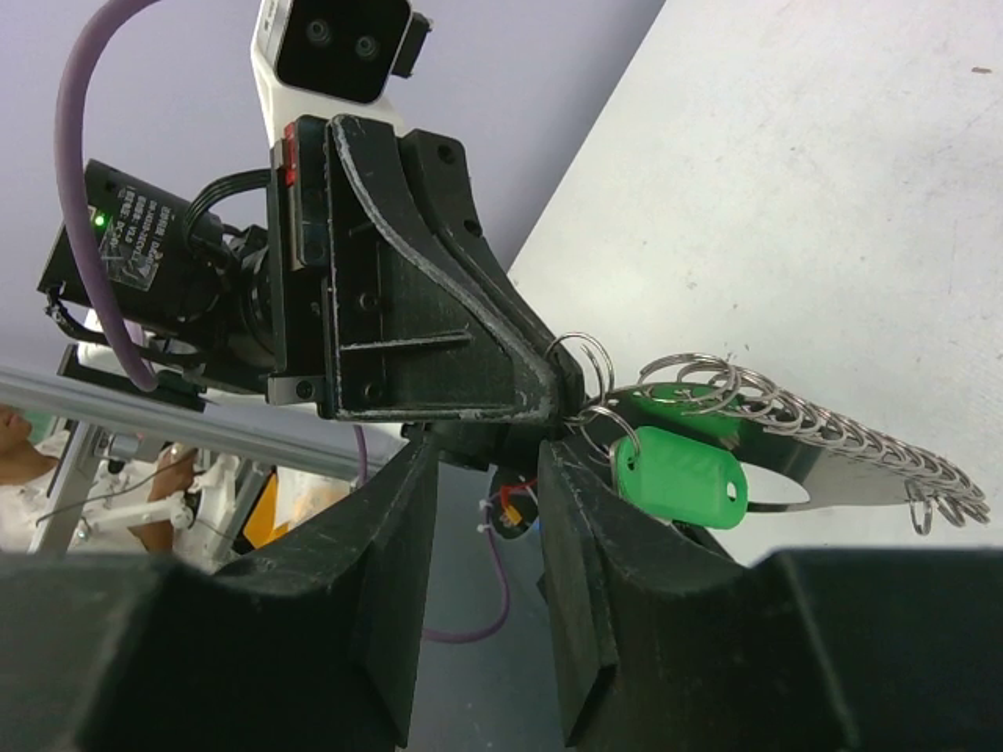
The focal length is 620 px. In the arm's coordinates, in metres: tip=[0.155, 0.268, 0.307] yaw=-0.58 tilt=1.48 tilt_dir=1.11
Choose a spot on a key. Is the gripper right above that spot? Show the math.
Key: at (677, 478)
Where the gripper would land: (979, 606)
Gap right in the picture ≈ 0.024 m, after correcting for the viewing angle (in raw pixels, the point is left of the landing spot)
Gap up in the picture ≈ -0.005 m, after correcting for the viewing angle (in raw pixels, the point is above the landing spot)
Picture right, in the arm's axes = (cos(yaw), sin(yaw)) = (cos(-0.58), sin(-0.58)) = (0.836, -0.548)
Picture up, in the arm's axes = (-sin(yaw), cos(yaw)) = (0.548, 0.836)
Move = gap right · picture right + gap up · picture up = 0.024 · (0.836, -0.548) + (-0.005) · (0.548, 0.836) = (0.017, -0.017) m
Goal = tip + move = (0.155, 0.268) + (0.017, -0.017) = (0.172, 0.251) m
Length of the move = √(0.017² + (-0.017)²) = 0.024 m
Lined up (within 0.02 m)? 0.024 ≥ 0.02, so no
